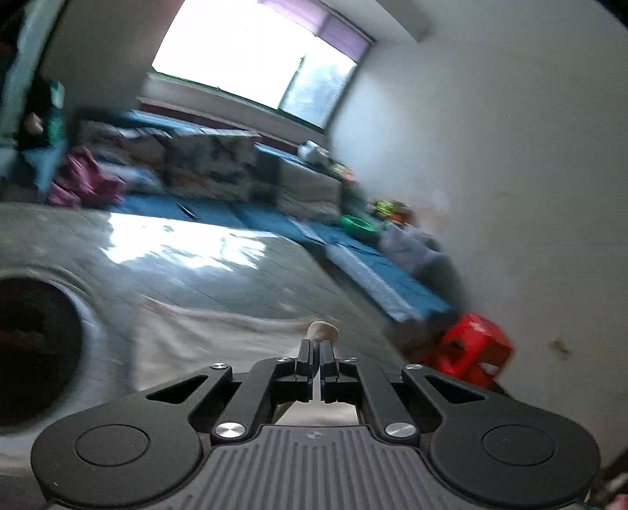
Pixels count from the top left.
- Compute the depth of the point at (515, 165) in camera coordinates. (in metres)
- 1.596 metres.
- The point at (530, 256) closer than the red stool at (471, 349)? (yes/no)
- No.
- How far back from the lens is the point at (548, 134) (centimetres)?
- 137.0 centimetres.
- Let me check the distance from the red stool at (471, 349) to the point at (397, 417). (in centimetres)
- 153.1 centimetres.
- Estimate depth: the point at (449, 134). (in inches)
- 77.5 inches.
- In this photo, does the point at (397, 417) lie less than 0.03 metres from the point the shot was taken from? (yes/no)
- No.
